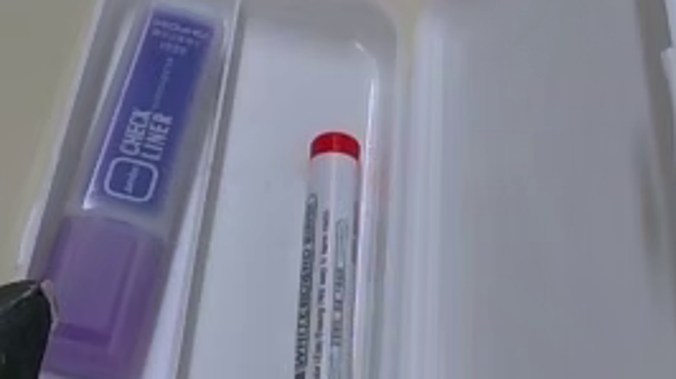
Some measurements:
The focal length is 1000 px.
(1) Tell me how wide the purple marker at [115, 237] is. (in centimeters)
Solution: 2.4 cm
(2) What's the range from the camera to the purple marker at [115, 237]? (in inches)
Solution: 9.0 in
